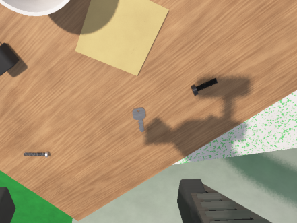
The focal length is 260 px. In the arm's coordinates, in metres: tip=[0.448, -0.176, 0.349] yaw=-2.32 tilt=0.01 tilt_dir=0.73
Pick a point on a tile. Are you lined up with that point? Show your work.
Tile: pixel (120, 27)
Going straight down, the gripper lands at: (108, 31)
Error right in the picture: about 0.015 m
Error up in the picture: about 0.004 m
Picture right, in the arm's axes = (cos(yaw), sin(yaw)) = (cos(-2.32), sin(-2.32)) = (-0.681, -0.732)
Picture up, in the arm's axes = (-sin(yaw), cos(yaw)) = (0.732, -0.681)
Move = error right * picture right + error up * picture up = 0.015 * (-0.681, -0.732) + 0.004 * (0.732, -0.681) = (-0.007, -0.014) m
Goal = tip + move = (0.448, -0.176) + (-0.007, -0.014) = (0.441, -0.190) m
Distance to move = sqrt((-0.007)^2 + (-0.014)^2) = 0.016 m
Lined up (within 0.02 m)? 0.016 < 0.02, so yes
